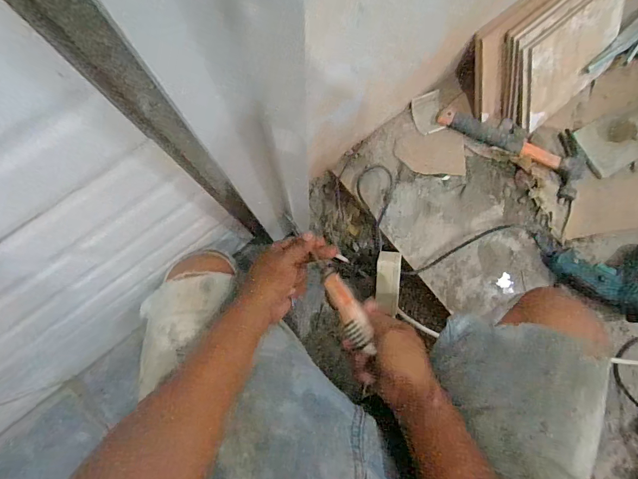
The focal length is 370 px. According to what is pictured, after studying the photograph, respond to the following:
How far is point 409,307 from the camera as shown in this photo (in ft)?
2.34

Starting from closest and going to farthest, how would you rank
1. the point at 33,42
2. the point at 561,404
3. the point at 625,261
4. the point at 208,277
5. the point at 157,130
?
the point at 33,42, the point at 157,130, the point at 561,404, the point at 208,277, the point at 625,261

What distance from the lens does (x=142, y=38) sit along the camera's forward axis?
139mm

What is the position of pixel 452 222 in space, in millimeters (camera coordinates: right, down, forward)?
(258, -32, 698)

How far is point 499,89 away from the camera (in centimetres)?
66.1

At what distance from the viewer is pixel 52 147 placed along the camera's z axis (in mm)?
200

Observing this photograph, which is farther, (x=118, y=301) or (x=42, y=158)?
(x=118, y=301)

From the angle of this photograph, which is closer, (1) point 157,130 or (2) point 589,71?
(1) point 157,130

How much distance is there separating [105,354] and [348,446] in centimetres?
49.4

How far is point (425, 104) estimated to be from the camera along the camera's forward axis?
69.5 centimetres

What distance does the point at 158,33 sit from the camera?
141mm

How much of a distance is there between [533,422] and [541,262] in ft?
1.31

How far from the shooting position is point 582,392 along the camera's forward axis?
0.36 m

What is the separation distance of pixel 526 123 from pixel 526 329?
0.48 m

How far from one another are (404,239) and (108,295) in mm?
475

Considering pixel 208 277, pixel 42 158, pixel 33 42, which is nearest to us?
pixel 33 42

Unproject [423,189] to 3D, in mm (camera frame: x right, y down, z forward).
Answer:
(202, -97, 697)

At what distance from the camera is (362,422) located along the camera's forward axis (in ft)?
1.34

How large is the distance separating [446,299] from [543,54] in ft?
1.49

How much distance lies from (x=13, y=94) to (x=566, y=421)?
0.48 meters

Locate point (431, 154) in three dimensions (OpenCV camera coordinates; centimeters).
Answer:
(22.4, -16.8, 71.5)

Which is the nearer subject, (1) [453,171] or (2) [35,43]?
(2) [35,43]

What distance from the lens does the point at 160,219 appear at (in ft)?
1.19
